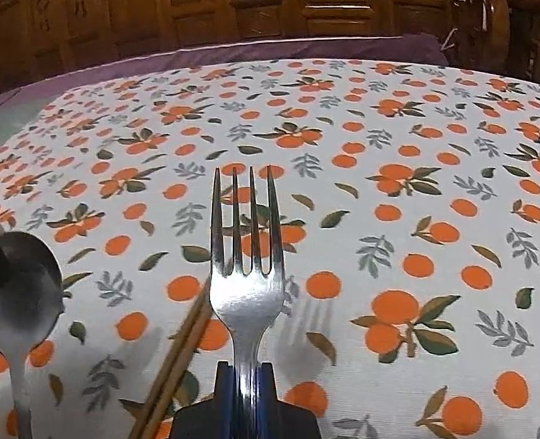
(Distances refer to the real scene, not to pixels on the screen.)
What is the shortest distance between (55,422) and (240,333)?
14.1 cm

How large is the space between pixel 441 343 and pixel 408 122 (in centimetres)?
25.7

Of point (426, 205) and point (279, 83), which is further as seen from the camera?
point (279, 83)

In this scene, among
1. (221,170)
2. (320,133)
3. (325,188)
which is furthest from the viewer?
(320,133)

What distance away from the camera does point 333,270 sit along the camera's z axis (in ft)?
0.774

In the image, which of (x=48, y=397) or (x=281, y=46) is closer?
(x=48, y=397)

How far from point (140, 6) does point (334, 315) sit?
137.9 cm

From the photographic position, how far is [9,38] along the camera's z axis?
4.513ft

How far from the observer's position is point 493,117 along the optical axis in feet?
1.246

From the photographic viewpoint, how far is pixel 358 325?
204 millimetres

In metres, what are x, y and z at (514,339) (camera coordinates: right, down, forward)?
(0.140, 0.061, 0.180)

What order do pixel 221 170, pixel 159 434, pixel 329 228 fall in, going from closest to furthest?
pixel 159 434
pixel 329 228
pixel 221 170

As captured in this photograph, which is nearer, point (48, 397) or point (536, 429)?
point (536, 429)

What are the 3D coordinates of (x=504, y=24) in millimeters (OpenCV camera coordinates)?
(374, -327, 483)

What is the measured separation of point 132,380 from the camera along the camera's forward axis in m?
0.191

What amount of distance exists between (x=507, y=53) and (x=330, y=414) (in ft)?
2.044

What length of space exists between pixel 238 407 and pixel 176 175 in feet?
0.910

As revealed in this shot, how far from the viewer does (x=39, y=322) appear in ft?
0.458

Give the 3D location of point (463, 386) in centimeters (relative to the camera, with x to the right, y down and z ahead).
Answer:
(10.0, 8.0, 16.6)

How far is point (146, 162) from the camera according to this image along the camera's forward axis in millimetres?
376

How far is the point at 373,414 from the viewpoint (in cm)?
16.3

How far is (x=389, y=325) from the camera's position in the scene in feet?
0.658

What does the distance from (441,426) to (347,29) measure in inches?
44.87
